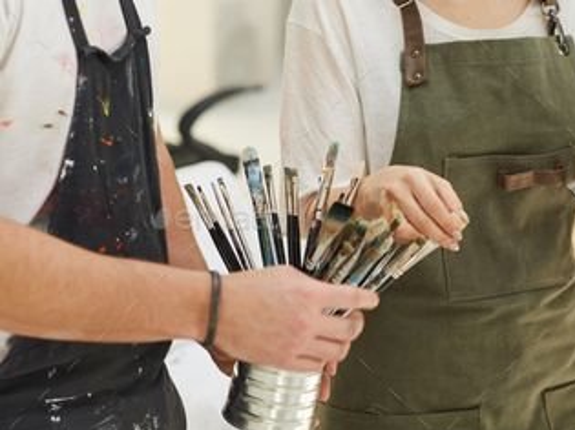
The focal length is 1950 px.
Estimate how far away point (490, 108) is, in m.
2.043
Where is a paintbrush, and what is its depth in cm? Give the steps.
Pixel: (322, 201)
Opposite edges: (303, 266), (334, 144)
Apparent size = sqrt((334 - 303)**2 + (266 - 144)**2) = 126 px
Real size ~ 12.2 cm
Distance = focal length * real size / apparent size = 1950 * 12.2 / 126 = 188.8 cm
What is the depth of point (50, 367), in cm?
176.6
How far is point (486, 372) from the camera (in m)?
2.148
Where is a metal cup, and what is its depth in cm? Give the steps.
Pixel: (272, 401)
Opposite edges: (229, 401), (316, 403)
Apparent size = sqrt((316 - 229)**2 + (403 - 401)**2) = 87 px
Real size ~ 8.3 cm
Distance = focal length * real size / apparent size = 1950 * 8.3 / 87 = 186.0 cm
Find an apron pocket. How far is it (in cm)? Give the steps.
Pixel: (512, 225)
Opposite edges: (491, 296), (533, 155)
Apparent size = sqrt((533 - 491)**2 + (296 - 155)**2) = 147 px
Real size ~ 15.8 cm
Distance = focal length * real size / apparent size = 1950 * 15.8 / 147 = 209.6 cm
